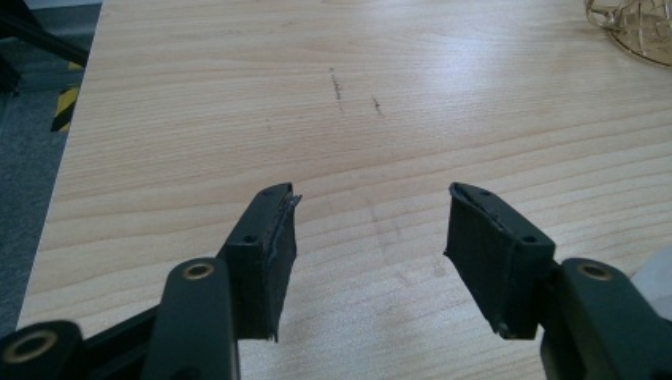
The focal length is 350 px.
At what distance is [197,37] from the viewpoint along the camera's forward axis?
0.775ft

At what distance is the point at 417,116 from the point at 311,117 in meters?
0.06

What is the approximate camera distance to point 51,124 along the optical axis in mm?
1077

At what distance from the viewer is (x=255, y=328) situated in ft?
0.25

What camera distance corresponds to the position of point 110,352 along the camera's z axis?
0.203 feet

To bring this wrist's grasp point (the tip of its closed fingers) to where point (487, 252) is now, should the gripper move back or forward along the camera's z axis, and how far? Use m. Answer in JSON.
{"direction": "back", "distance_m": 0.032}

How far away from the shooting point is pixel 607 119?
201 millimetres

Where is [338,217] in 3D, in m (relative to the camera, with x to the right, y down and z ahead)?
(0.001, 0.013, 0.161)

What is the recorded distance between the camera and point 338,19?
0.826ft

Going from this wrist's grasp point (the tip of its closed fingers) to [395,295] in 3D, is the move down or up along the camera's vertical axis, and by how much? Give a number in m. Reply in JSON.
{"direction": "down", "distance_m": 0.036}

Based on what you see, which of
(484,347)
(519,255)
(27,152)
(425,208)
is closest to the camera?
(519,255)

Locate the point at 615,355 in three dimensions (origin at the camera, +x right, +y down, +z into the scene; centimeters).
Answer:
(3.9, 2.3, 4.8)

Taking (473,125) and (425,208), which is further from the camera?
(473,125)

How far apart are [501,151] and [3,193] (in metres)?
1.24

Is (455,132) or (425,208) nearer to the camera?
(425,208)

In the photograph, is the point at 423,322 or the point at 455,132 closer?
the point at 423,322

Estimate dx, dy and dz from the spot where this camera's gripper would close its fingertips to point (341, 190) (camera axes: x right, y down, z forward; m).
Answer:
(-0.007, -0.007, 0.056)

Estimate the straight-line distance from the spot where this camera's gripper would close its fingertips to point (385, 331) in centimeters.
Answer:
5.2

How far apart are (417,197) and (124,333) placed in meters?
0.13

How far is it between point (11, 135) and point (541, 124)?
140.5 centimetres

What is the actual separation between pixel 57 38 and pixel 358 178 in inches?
49.89

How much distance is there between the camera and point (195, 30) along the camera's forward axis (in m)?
0.24

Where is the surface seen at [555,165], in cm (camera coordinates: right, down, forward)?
(11.6, -1.3, 18.1)

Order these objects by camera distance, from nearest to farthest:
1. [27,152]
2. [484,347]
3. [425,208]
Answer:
[484,347] → [425,208] → [27,152]

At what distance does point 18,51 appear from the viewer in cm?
125.5

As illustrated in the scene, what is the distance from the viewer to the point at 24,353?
52 mm

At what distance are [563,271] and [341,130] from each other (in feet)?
0.46
